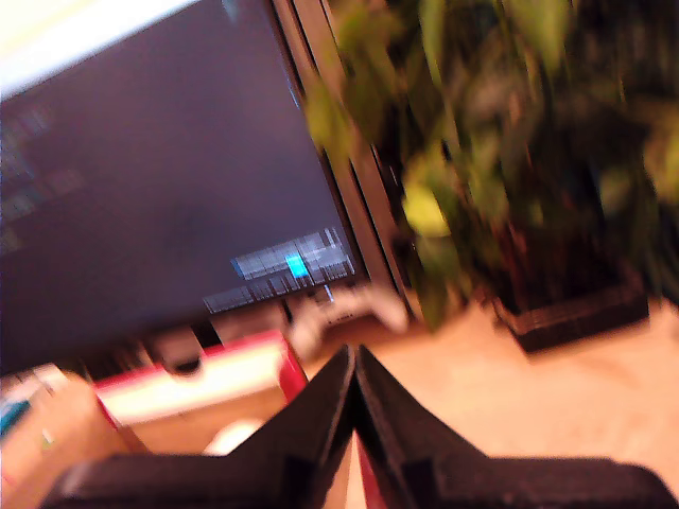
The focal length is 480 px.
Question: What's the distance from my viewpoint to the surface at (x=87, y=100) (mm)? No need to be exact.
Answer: 475mm

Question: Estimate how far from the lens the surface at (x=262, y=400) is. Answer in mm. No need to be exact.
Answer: 443mm

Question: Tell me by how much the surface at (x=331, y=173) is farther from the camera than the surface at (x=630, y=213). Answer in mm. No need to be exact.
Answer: 67mm

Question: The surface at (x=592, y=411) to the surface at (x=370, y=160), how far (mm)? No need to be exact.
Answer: 311mm

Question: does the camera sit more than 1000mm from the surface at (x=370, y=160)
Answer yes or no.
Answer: No

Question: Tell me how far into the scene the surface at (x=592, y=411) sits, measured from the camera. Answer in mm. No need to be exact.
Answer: 375mm

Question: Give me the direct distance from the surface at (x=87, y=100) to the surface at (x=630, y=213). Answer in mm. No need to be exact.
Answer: 502mm

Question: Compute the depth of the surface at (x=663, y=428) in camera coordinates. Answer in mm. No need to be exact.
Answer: 337mm

